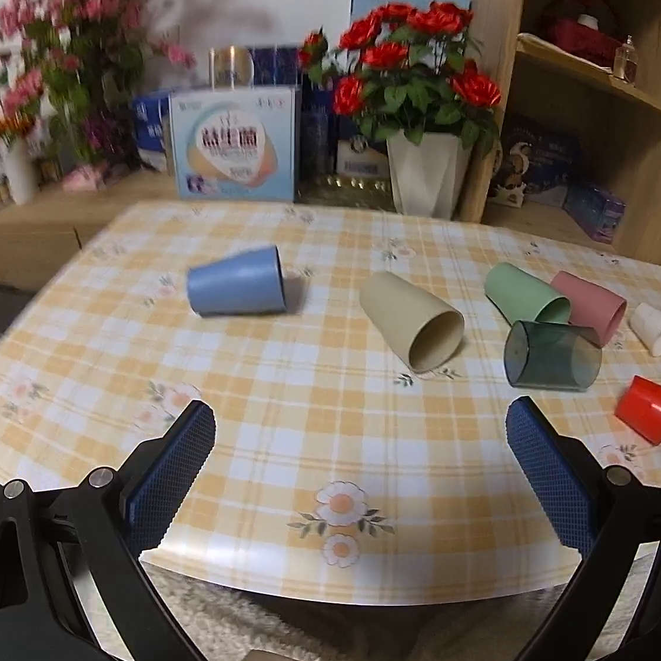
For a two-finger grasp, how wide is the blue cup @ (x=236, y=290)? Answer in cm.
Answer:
6.7
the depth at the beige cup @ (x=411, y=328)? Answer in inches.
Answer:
12.8
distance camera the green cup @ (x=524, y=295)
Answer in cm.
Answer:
38.6
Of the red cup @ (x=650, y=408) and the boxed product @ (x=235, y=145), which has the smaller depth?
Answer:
red cup
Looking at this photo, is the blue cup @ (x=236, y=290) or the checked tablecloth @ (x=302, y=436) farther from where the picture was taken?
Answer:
blue cup
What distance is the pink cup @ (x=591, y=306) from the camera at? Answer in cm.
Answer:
39.0
